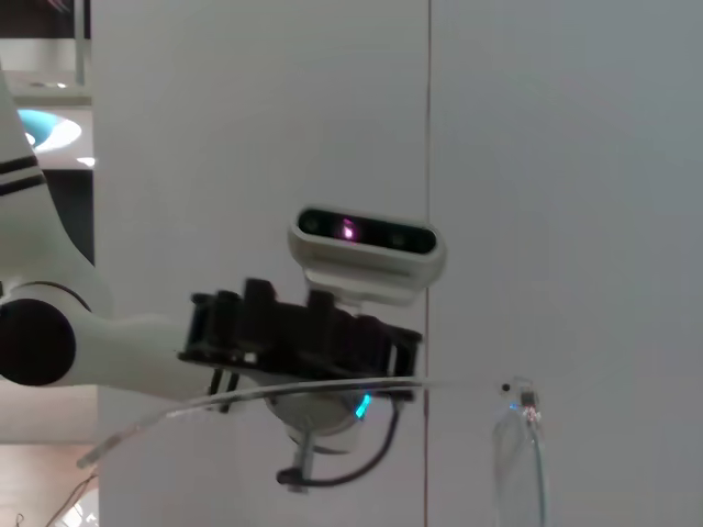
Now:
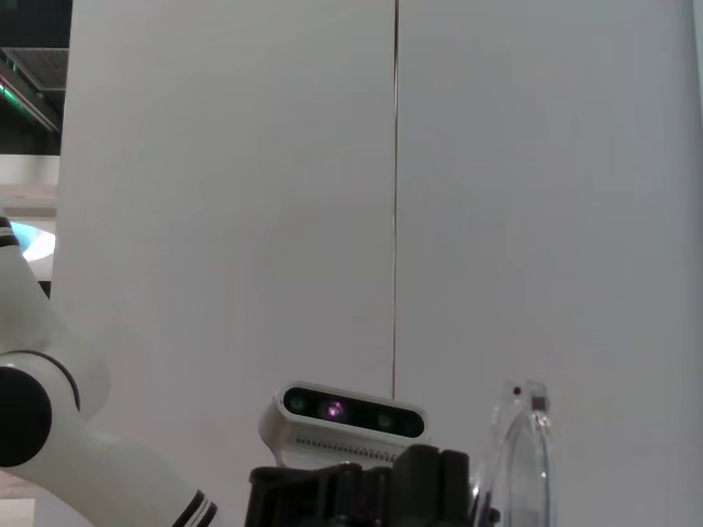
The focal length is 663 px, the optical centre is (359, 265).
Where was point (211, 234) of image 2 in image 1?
[244, 133]
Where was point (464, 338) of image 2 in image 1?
[493, 234]
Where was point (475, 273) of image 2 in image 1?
[506, 170]
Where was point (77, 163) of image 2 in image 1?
[108, 60]
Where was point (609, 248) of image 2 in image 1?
[643, 142]
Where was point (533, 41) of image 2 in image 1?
out of view
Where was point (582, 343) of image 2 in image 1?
[611, 237]
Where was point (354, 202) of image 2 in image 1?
[386, 98]
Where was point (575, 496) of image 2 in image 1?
[595, 381]
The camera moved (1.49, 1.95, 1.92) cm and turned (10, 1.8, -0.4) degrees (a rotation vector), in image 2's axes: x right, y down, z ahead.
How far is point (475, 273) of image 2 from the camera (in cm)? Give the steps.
Match in image 1: (506, 170)
Lens distortion: small
Without the rotation = (506, 170) rotated by (-10, -1.8, 0.4) degrees = (483, 288)
Disparity in y = 288 − 273 = 15 px
Pixels from centre = 288 − 265 = 23 px
Depth = (focal length × move down − pixels from centre × move ahead) ÷ disparity = (663 × 1.95 − 23 × 1.92) ÷ 15 = (1292.85 − 44.16) ÷ 15 = 1248.69 ÷ 15 = 83.2 cm
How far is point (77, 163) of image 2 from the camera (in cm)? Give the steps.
Match in image 1: (108, 60)
Lens distortion: small
Without the rotation = (108, 60) rotated by (-10, -1.8, 0.4) degrees = (95, 178)
Disparity in x = 95 − 77 = 18 px
Pixels from centre = 95 − 359 = -264 px
Depth = (focal length × move right − pixels from centre × move ahead) ÷ disparity = (663 × 1.49 − (-264) × 1.92) ÷ 18 = (987.87 − (-506.88)) ÷ 18 = 1494.75 ÷ 18 = 83.0 cm
